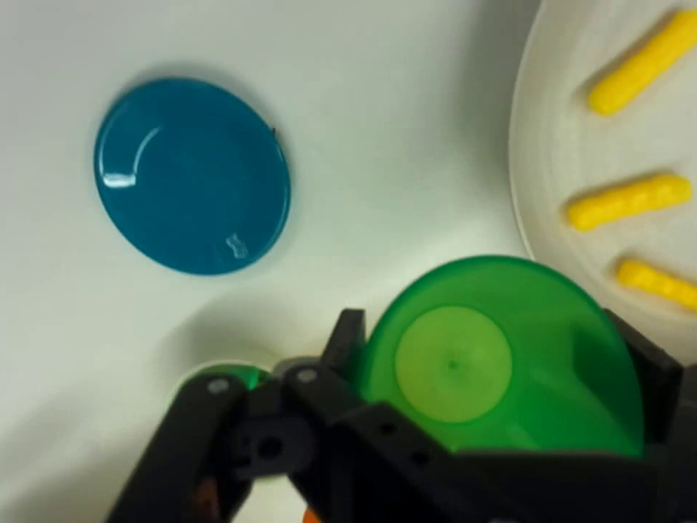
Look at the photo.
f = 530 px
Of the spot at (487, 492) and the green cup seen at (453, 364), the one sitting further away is the green cup seen at (453, 364).
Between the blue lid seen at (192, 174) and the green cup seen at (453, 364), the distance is 17.1 cm.
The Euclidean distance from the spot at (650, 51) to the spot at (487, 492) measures 21.3 cm.
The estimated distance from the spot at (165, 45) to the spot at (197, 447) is 21.1 cm.
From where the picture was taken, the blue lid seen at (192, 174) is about 26.6 cm away.
